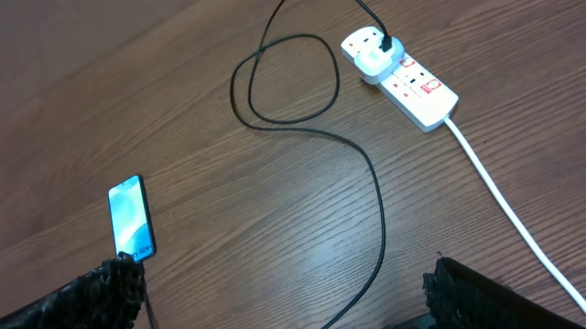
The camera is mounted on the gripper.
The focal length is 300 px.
Question for the scene: gripper goes 23 centimetres ahead in its facing direction — is the power strip @ (x=412, y=87) still beyond it?
=> yes
Work out how far left or right the power strip @ (x=412, y=87) is from the claw. Use a full sentence.
=> The arm's lateral step to align the jaws with the power strip @ (x=412, y=87) is 17.6 centimetres to the right.
